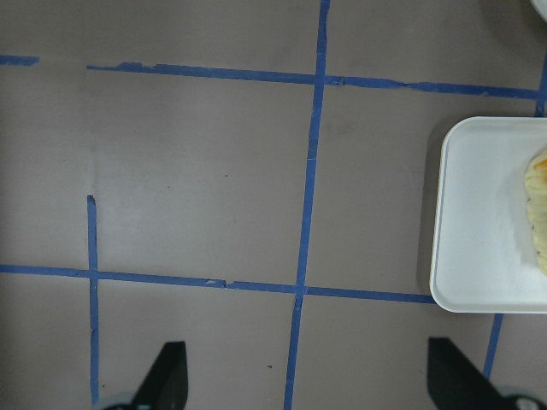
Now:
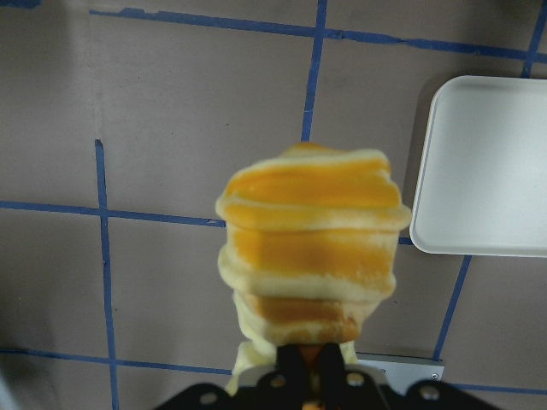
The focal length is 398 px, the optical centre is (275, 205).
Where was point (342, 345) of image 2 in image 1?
on the gripper
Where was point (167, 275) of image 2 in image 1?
[161, 345]
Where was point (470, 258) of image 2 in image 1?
[501, 317]
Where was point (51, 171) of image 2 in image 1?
[40, 230]
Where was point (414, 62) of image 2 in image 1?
[420, 106]
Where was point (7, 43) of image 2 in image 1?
[2, 99]
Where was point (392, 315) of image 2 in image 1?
[418, 388]
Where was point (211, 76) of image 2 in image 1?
[209, 126]
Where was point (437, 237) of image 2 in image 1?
[461, 294]
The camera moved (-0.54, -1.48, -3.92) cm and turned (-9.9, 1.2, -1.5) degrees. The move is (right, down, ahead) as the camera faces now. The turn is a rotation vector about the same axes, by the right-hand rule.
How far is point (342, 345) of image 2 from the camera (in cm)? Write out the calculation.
In image 1: it moves with the camera, so can't triangulate
Depth by eye ≈ 15.3 cm
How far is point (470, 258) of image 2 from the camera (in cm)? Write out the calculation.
In image 1: (501, 317)
Lens distortion: small
With the camera's turn undone = (501, 317) rotated by (9.9, -1.2, 1.5) degrees = (481, 250)
Parallax in x = 481 - 470 = 11 px
Pixels from centre = 481 - 275 = 206 px
Depth = (focal length · move right - pixels from centre · move ahead) / parallax = (398 · (-0.54) - 206 · (-3.92)) / 11 = (-214.92 - (-807.52)) / 11 = 592.6 / 11 = 53.9 cm
